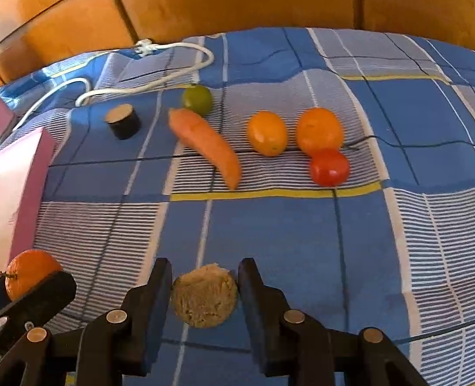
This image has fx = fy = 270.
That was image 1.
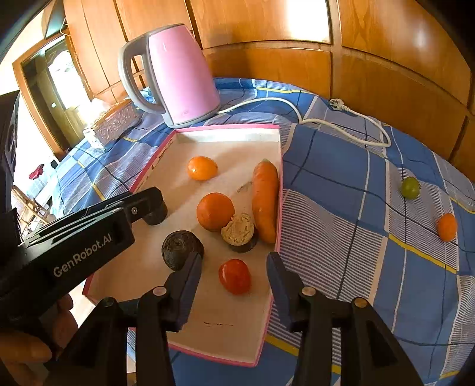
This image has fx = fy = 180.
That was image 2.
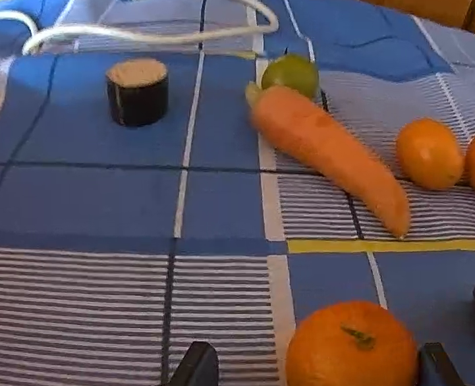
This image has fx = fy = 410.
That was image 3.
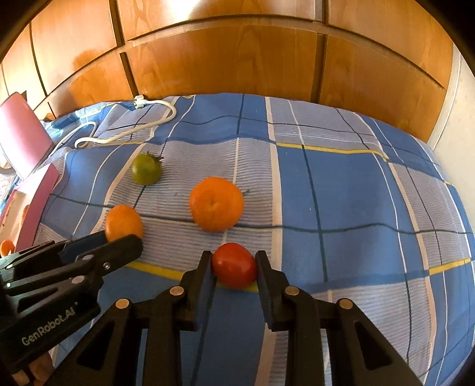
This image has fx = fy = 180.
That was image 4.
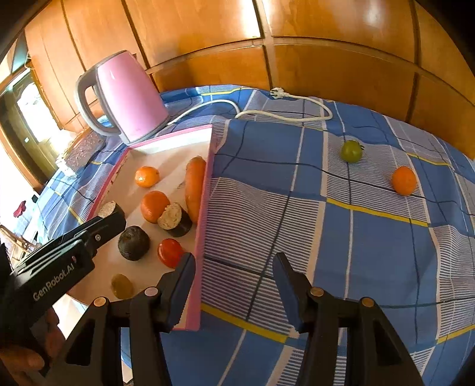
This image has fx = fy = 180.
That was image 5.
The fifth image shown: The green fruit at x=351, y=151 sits 20.9 cm from the camera.
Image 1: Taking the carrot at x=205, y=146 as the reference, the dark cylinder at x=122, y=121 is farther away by 3.7 cm.
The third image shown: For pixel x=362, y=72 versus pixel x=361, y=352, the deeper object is pixel x=362, y=72.
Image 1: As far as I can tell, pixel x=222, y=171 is 20.7 cm from the camera.
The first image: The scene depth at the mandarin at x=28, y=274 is 10.3 cm.
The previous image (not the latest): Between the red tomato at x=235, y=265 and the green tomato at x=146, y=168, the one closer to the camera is the red tomato.
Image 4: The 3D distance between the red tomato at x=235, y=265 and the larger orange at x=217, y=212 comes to 3.6 cm.
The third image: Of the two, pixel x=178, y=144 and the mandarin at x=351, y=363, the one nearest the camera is the mandarin at x=351, y=363.
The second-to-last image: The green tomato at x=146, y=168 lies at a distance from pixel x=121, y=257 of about 9.2 cm.
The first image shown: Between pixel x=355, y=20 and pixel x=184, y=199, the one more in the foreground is pixel x=184, y=199.
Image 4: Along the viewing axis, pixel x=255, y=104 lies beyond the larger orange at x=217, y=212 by 13.5 cm.
